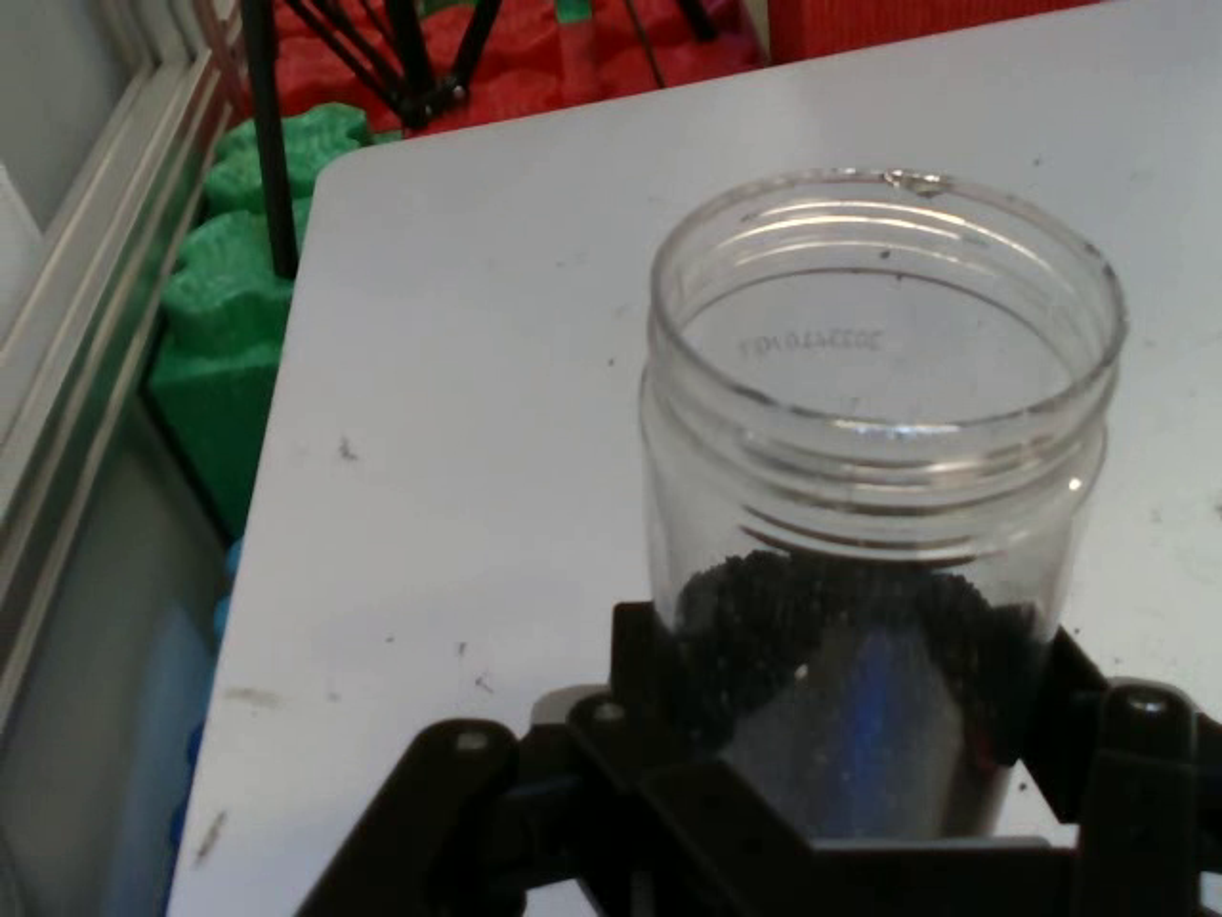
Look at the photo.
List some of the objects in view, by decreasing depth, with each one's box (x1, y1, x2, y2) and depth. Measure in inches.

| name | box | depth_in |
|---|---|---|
| red plastic block | [277, 0, 760, 134] | 37.0 |
| green plastic block | [204, 103, 372, 214] | 34.7 |
| black tripod | [241, 0, 716, 279] | 34.1 |
| green plastic block | [149, 336, 281, 537] | 29.8 |
| green plastic block | [162, 212, 292, 357] | 28.8 |

